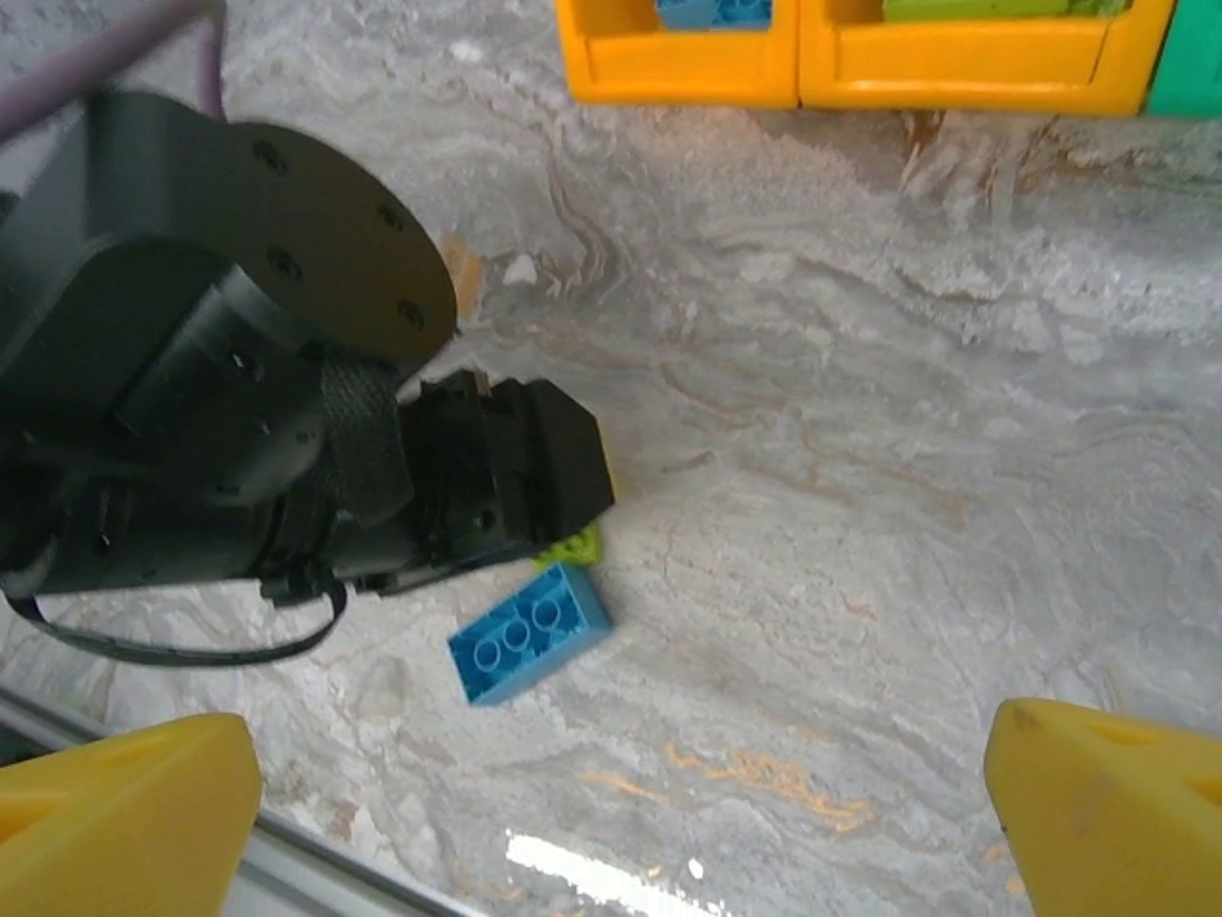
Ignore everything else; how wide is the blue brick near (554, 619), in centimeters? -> roughly 3.6 centimeters
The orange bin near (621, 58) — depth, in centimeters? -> roughly 34.1 centimeters
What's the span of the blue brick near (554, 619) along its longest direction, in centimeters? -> roughly 6.8 centimeters
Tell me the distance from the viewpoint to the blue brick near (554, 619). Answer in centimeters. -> roughly 31.3 centimeters
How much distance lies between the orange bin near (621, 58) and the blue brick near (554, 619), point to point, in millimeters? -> roughly 255 millimeters
